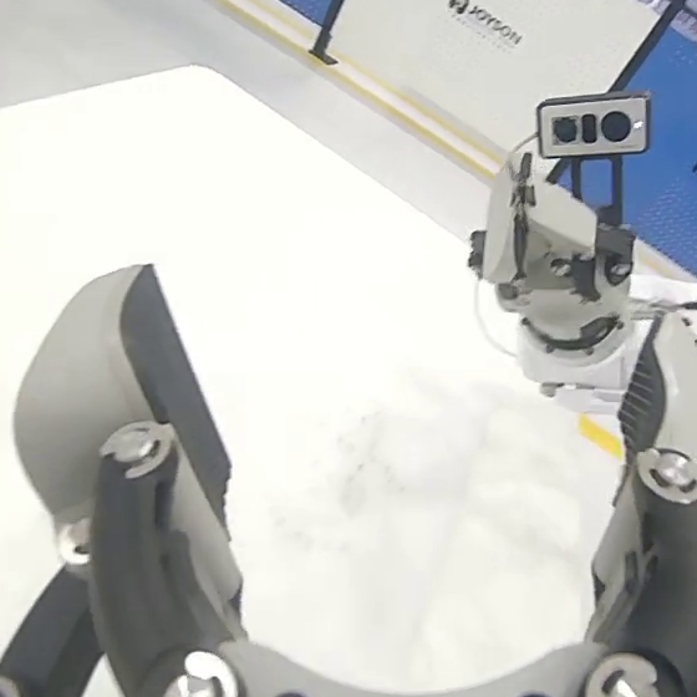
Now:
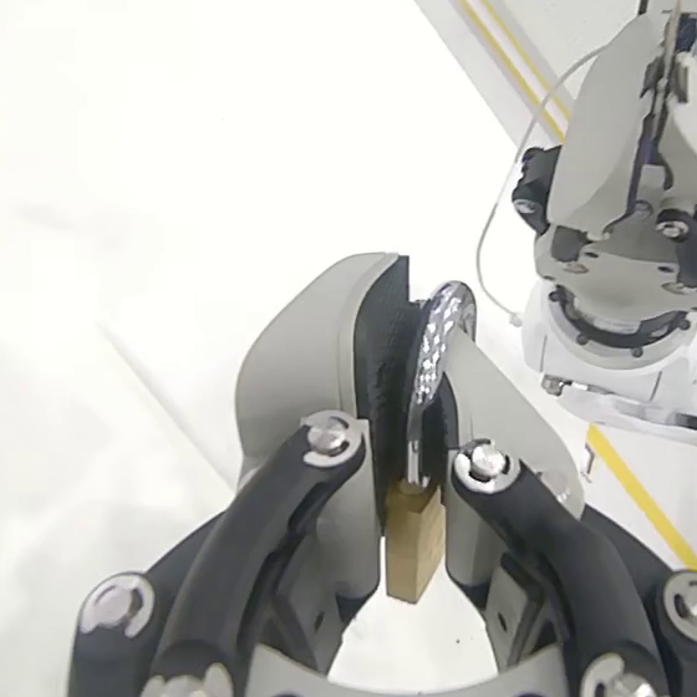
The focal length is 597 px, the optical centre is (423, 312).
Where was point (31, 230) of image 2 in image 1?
out of view
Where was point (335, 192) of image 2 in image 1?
[256, 322]
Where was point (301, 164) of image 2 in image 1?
[217, 308]
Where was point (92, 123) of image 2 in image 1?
[11, 336]
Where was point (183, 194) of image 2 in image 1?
hidden
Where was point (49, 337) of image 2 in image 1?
out of view
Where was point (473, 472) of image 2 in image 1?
moved
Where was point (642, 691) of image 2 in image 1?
on the gripper
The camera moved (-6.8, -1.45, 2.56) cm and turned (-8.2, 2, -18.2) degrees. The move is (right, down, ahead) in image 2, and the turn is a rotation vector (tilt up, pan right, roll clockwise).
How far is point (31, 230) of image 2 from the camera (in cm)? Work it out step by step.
Same point in image 1: out of view, so can't triangulate
Depth by eye ~ 25.4 cm
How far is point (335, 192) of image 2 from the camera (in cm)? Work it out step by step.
Same point in image 1: (256, 322)
Lens distortion: small
Without the rotation = (256, 322) rotated by (8.2, -2, 18.2) degrees = (250, 180)
Parallax in x = 250 - 335 = -85 px
Pixels from centre = 250 - 423 = -173 px
Depth = (focal length * move right - pixels from centre * move ahead) / parallax = (597 * (-6.8) - (-173) * 2.56) / (-85) = (-4059.6 - (-442.88)) / (-85) = -3616.72 / (-85) = 42.5 cm
